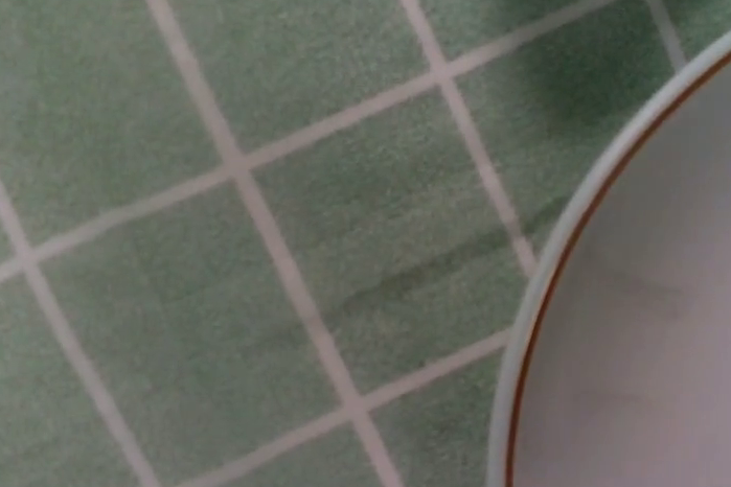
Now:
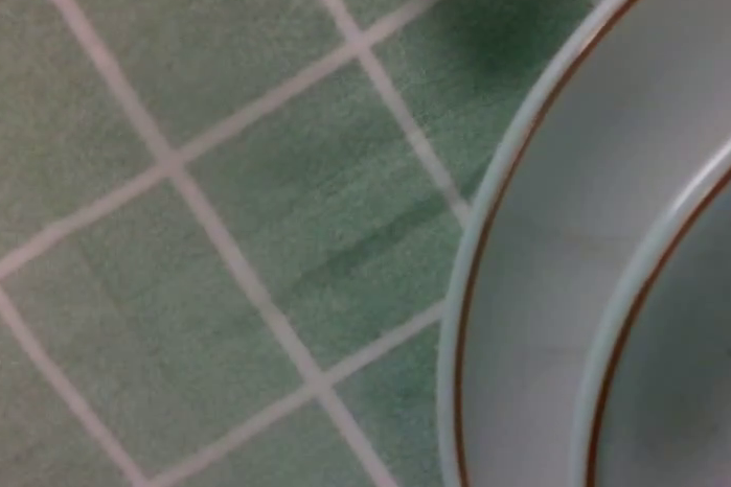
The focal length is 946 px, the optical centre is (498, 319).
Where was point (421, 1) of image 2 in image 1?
[508, 41]
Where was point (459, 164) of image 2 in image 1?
[525, 202]
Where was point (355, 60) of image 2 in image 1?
[436, 88]
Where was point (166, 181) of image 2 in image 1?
[230, 184]
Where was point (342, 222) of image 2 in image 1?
[403, 244]
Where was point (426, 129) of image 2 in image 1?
[497, 163]
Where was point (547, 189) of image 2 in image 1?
[622, 230]
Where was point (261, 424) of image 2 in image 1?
[291, 443]
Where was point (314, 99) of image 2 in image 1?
[391, 121]
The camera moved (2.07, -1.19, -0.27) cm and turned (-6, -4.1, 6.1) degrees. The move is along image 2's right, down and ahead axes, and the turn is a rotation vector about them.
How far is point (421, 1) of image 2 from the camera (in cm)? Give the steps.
In image 1: (508, 41)
Lens distortion: small
Corrected for the turn = (508, 41) rotated by (6, 4.1, -6.1) degrees = (541, -74)
Disparity in x = 541 − 421 = 120 px
Pixels from centre = 541 − 498 = 43 px
Depth = (focal length × move right − pixels from centre × move ahead) ÷ disparity = (946 × 2.07 − 43 × (-0.27)) ÷ 120 = (1958.22 − (-11.61)) ÷ 120 = 1969.83 ÷ 120 = 16.4 cm
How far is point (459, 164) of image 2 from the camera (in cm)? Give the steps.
In image 1: (525, 202)
Lens distortion: small
Corrected for the turn = (525, 202) rotated by (6, 4.1, -6.1) degrees = (576, 93)
Disparity in x = 576 − 459 = 117 px
Pixels from centre = 576 − 498 = 78 px
Depth = (focal length × move right − pixels from centre × move ahead) ÷ disparity = (946 × 2.07 − 78 × (-0.27)) ÷ 117 = (1958.22 − (-21.06)) ÷ 117 = 1979.28 ÷ 117 = 16.9 cm
